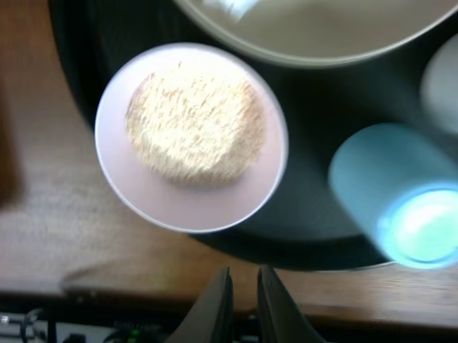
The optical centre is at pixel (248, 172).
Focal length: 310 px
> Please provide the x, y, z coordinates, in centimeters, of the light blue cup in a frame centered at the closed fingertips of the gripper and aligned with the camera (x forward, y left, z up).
[6.3, -8.6, 1.9]
